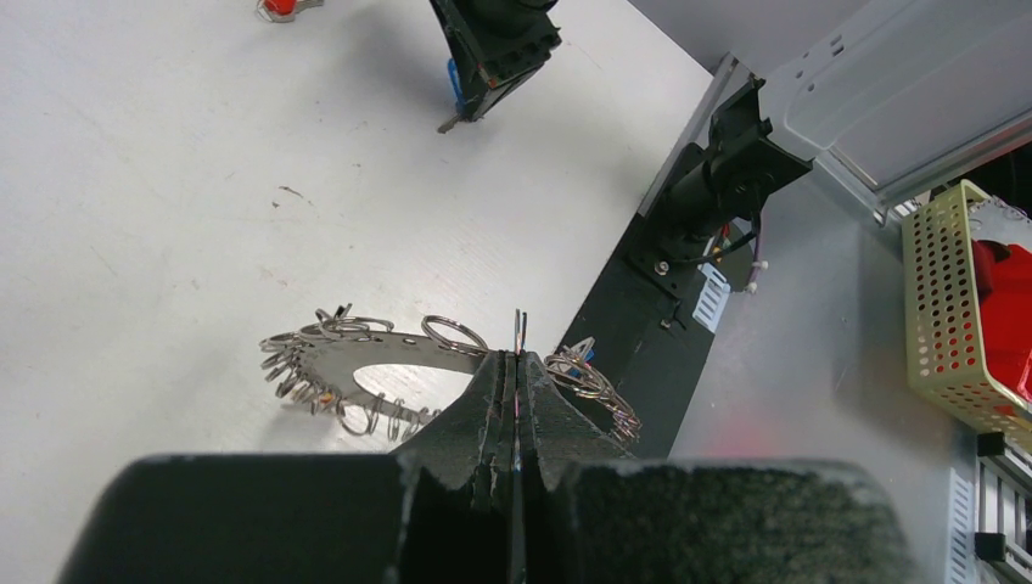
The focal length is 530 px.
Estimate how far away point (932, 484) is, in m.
0.56
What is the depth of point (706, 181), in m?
0.47
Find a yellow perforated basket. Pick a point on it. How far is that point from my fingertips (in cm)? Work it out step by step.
Where the fingertips would meet: pixel (516, 363), depth ≈ 14.9 cm
Yellow perforated basket: pixel (947, 371), depth ≈ 56.2 cm
Ahead = object depth - fingertip depth = 56.2 - 14.9 = 41.3 cm
Right of the fingertips ≈ 46.0 cm
Down from the fingertips ≈ 6.1 cm
Straight-line distance = √(ahead² + right² + down²) = √(41.3² + 46.0² + 6.1²) = 62.1 cm
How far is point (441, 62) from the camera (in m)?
0.48
